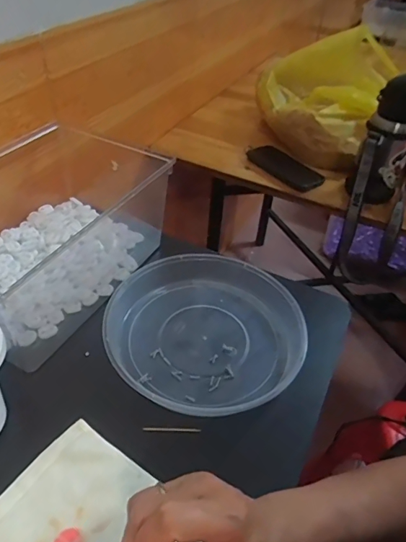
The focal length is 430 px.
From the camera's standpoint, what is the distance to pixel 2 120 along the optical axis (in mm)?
571

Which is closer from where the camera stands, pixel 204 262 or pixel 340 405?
pixel 204 262

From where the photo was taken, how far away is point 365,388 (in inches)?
57.68

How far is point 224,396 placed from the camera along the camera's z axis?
0.47 meters

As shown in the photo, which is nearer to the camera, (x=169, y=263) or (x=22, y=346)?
(x=22, y=346)

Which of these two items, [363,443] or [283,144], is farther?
[283,144]

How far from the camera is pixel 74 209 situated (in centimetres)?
66.6

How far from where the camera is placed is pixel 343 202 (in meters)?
0.82

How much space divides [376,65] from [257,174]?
1.820 ft

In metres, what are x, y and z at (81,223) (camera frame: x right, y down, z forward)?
(-0.185, -0.073, 0.651)

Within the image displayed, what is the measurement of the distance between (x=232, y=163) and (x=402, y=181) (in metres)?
0.34

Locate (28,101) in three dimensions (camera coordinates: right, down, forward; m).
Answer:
(-0.249, -0.241, 0.608)

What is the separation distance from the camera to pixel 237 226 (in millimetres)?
1905

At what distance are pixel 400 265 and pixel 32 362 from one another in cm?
165.1

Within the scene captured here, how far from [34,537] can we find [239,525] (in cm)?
20.5

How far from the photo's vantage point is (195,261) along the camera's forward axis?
59.9cm

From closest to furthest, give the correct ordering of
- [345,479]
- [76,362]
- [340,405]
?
1. [345,479]
2. [76,362]
3. [340,405]

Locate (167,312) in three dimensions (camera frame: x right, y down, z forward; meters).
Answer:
(-0.047, 0.055, 0.564)

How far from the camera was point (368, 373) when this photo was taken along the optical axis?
1.47 m

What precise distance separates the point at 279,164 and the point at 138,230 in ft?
1.27

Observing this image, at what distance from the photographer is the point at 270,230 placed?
183.2cm

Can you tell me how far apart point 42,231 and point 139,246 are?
0.460 feet

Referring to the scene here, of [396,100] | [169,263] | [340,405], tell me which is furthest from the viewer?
[340,405]
